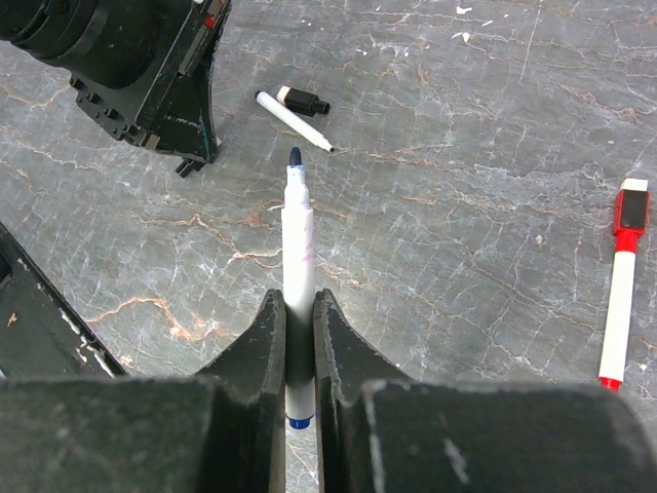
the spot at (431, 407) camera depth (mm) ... 34
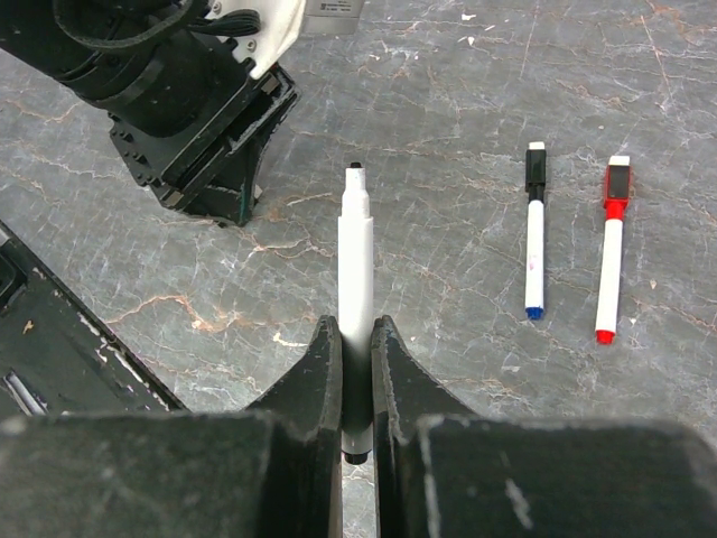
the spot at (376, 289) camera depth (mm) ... 303
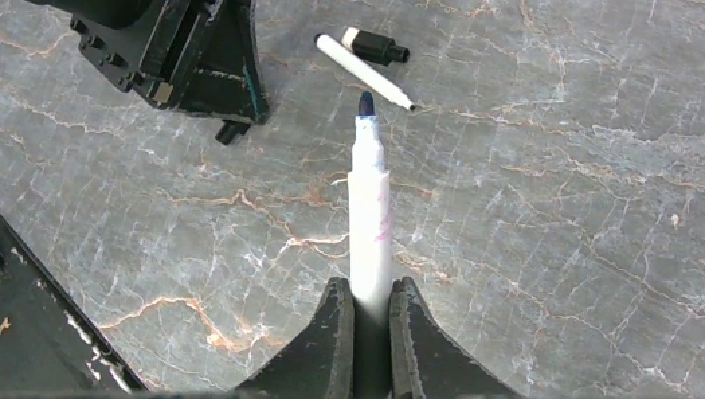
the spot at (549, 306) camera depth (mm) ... 255
